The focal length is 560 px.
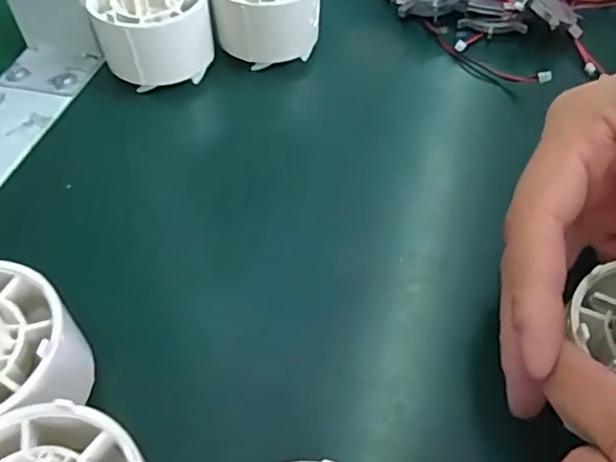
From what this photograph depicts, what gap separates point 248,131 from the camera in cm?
28.0

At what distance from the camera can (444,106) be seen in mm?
280

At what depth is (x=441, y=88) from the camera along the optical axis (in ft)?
0.930

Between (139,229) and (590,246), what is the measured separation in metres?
0.184

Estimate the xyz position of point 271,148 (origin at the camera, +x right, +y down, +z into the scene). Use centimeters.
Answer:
(-1.8, -4.1, 28.0)

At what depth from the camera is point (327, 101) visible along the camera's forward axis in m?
0.287

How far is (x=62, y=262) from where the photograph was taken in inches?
9.21

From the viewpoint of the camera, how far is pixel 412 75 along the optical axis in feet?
0.953

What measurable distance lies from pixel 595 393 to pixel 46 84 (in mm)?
264

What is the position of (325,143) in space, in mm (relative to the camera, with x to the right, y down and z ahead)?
(9, -44, 284)

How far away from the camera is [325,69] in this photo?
29.1cm

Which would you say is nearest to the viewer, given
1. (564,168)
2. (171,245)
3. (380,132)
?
(564,168)

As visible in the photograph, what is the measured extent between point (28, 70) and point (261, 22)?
4.62 inches

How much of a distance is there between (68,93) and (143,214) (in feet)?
0.229

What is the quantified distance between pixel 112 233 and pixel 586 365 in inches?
7.65

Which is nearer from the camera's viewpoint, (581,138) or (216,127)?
(581,138)

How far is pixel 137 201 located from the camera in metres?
0.258

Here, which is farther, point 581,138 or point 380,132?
point 380,132

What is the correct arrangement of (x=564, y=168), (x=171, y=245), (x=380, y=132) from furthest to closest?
1. (x=380, y=132)
2. (x=171, y=245)
3. (x=564, y=168)

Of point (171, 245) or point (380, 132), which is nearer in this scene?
point (171, 245)

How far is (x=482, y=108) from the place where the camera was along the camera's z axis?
27.5 centimetres

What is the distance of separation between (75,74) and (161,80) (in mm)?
47

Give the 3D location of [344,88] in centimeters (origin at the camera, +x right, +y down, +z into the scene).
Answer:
(1.9, -7.2, 28.9)
